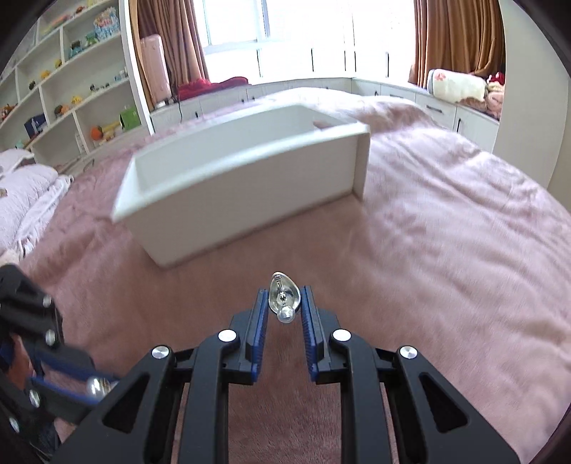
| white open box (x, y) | x=246, y=178 |
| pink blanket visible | yes |
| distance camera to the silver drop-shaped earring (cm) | 11.5 |
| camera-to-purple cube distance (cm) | not in frame |
